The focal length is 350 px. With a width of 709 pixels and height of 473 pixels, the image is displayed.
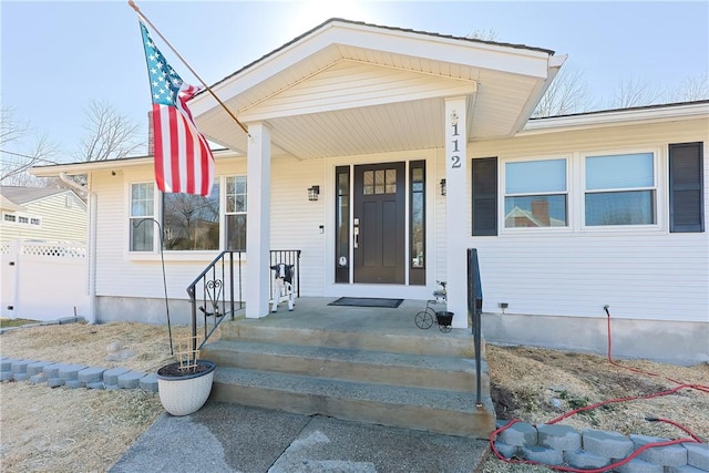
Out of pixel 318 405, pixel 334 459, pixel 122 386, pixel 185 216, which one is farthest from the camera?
pixel 185 216

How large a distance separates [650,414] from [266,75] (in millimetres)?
4834

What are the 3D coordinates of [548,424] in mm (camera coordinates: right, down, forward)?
(1495, 1448, 2658)

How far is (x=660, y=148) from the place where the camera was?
439 centimetres

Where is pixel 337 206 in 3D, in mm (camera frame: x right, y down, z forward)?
(-285, -496, 5730)

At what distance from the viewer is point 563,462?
2.41 metres

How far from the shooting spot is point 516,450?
8.08ft

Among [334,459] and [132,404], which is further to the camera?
[132,404]

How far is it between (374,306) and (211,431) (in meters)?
2.51

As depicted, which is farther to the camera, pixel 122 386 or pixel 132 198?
pixel 132 198

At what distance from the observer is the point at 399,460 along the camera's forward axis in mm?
2242

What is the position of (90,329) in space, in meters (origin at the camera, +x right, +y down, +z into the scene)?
(-4.78, 1.68, 6.26)

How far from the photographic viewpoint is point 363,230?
18.3 ft

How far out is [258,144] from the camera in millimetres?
4121

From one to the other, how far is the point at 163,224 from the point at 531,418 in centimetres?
655

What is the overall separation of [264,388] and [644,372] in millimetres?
4194

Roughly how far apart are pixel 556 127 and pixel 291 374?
14.3ft

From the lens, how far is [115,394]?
353 cm

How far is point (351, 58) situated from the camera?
3734mm

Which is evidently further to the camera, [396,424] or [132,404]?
[132,404]

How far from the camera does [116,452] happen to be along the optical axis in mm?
2566

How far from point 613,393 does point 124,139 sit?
22.1m

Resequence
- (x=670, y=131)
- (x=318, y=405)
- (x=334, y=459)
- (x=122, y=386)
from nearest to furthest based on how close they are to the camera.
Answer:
(x=334, y=459)
(x=318, y=405)
(x=122, y=386)
(x=670, y=131)
